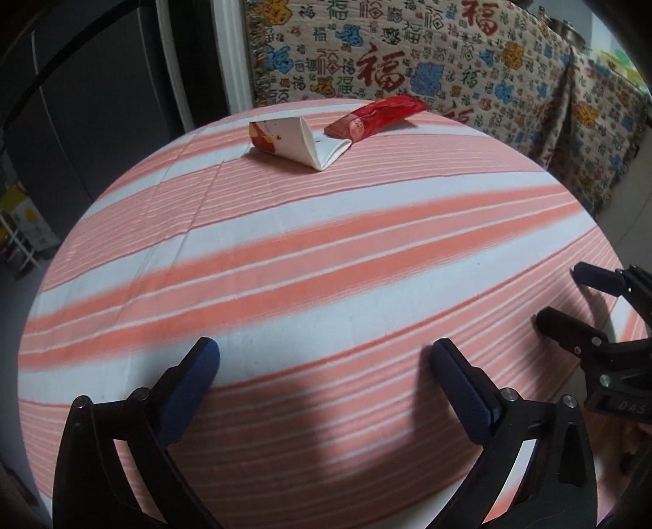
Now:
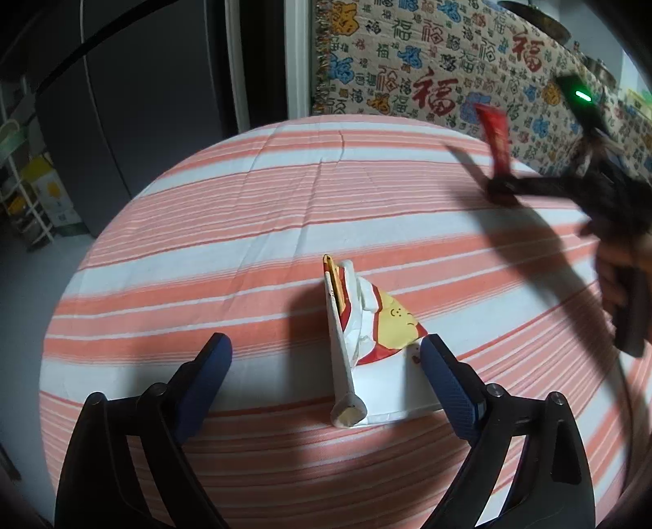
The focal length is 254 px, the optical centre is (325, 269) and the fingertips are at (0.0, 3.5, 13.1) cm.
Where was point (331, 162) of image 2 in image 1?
[232, 161]
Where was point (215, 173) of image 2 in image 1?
[135, 190]
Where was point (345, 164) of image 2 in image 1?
[244, 159]
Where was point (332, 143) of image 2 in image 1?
[240, 140]
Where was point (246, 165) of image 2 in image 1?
[159, 177]
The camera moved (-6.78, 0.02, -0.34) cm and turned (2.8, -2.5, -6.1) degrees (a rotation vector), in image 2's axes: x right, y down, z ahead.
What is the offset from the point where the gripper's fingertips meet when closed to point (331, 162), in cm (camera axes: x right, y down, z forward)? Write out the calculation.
Match in image 1: (232, 161)
Lens distortion: too large to triangulate
Depth ≈ 20.8 cm
Right of the camera ≈ 0.6 cm
Down from the camera ≈ -9.4 cm
Offset = (right, down, depth) - fingertips = (0.6, -9.4, 20.8) - (0.0, 3.5, 13.1) = (0.6, -12.9, 7.7) cm
If I closed now, would that point be between the fingertips? no
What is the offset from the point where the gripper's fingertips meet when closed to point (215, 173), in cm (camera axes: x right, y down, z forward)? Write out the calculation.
Match in image 1: (135, 190)
Lens distortion: too large to triangulate
Depth ≈ 19.8 cm
Right of the camera ≈ -9.7 cm
Down from the camera ≈ -8.6 cm
Offset = (right, down, depth) - fingertips = (-9.7, -8.6, 19.8) - (0.0, 3.5, 13.1) = (-9.7, -12.1, 6.7) cm
If I closed now, would that point be between the fingertips? no
